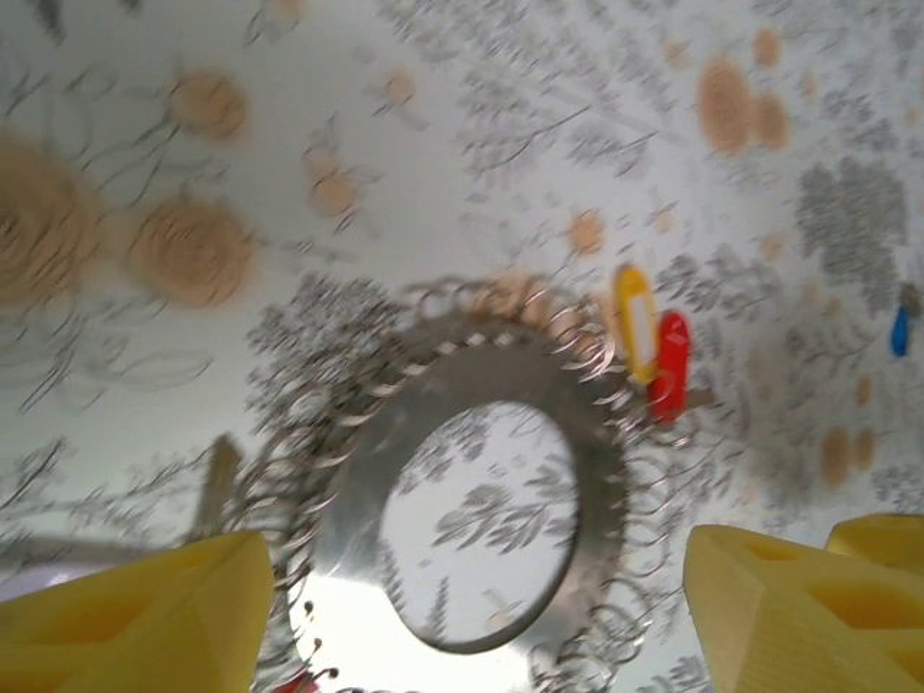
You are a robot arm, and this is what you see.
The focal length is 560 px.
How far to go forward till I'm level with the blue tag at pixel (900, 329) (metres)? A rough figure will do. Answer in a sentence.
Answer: Projected onto the approach axis, the distance from the fingertips to the blue tag at pixel (900, 329) comes to 0.29 m.
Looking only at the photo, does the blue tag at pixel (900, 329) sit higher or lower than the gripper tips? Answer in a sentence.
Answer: The blue tag at pixel (900, 329) is higher in the photo.
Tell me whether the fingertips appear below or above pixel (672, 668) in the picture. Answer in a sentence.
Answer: In the picture, the fingertips are above pixel (672, 668).
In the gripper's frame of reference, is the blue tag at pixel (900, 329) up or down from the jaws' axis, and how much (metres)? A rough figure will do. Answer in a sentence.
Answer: The up/down move of the end effector in its own frame that lines it up with the blue tag at pixel (900, 329) is 0.09 m down.
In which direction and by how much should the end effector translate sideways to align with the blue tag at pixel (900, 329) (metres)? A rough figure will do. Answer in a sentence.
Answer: The left/right gap between the gripper fingers and the blue tag at pixel (900, 329) measures 0.30 m right.
